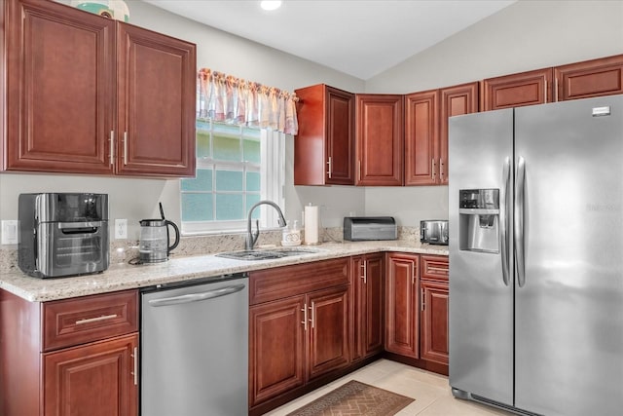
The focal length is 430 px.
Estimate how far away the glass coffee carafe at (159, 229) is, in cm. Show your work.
Edges: (159, 202), (159, 262)
True span ≈ 34.0 cm
Apparent span = 262 - 202 = 60 px
Distance from the camera = focal length · true span / apparent span = 430 · 34.0 / 60 = 243.7 cm
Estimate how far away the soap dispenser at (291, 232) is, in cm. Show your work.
Edges: (294, 220), (294, 246)
True span ≈ 20.9 cm
Apparent span = 246 - 220 = 26 px
Distance from the camera = focal length · true span / apparent span = 430 · 20.9 / 26 = 345.7 cm
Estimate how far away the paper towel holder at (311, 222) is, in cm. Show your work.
Edges: (310, 203), (310, 245)
True span ≈ 34.3 cm
Apparent span = 245 - 203 = 42 px
Distance from the camera = focal length · true span / apparent span = 430 · 34.3 / 42 = 351.2 cm
